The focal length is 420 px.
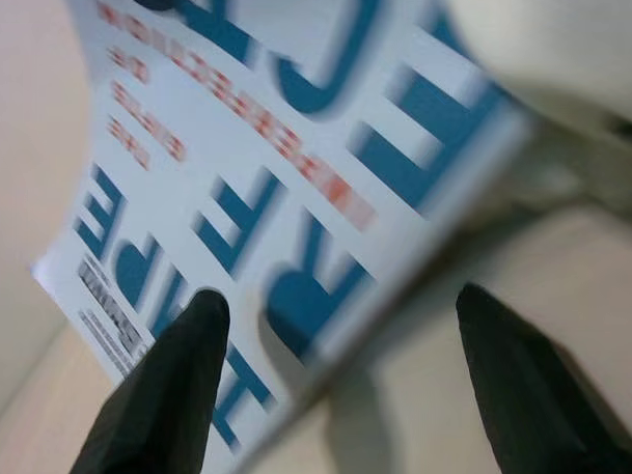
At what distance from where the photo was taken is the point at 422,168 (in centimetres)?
9.7

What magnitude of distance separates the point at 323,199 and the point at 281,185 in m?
0.015

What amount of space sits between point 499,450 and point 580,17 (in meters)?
0.077

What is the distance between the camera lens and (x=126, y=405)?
0.066 m

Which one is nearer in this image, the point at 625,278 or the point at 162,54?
the point at 625,278

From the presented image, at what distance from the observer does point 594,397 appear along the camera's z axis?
0.260 ft

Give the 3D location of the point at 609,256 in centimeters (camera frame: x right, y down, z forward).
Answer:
(6.2, 0.4, 8.9)

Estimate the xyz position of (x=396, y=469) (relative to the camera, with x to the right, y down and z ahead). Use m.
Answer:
(0.019, 0.056, 0.102)

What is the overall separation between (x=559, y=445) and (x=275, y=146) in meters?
0.093

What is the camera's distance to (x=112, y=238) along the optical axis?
17.5 centimetres

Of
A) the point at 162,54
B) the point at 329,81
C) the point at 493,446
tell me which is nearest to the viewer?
the point at 493,446

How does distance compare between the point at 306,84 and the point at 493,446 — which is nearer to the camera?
the point at 493,446

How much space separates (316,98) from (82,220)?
13.4cm

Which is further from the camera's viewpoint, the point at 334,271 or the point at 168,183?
the point at 168,183

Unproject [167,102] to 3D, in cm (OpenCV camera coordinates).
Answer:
(-5.2, -4.7, 14.8)

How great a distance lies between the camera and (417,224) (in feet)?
0.327

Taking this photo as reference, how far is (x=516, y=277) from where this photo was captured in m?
0.100

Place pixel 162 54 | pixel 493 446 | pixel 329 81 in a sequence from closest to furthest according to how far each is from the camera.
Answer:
pixel 493 446
pixel 329 81
pixel 162 54

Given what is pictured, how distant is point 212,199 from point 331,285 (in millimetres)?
51

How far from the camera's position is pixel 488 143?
0.088 meters

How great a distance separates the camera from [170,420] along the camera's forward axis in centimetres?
6.8

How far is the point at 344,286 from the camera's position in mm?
112

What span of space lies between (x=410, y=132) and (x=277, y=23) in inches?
1.86
